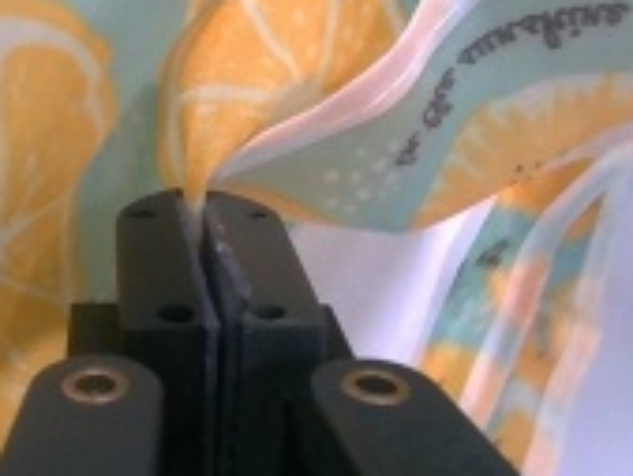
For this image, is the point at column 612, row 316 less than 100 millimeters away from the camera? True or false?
False
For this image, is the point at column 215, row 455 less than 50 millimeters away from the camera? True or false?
False
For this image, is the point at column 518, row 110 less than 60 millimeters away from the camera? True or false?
False
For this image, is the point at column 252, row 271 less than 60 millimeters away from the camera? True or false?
False
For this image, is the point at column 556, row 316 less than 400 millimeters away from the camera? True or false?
True
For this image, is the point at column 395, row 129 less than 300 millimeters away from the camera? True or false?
True
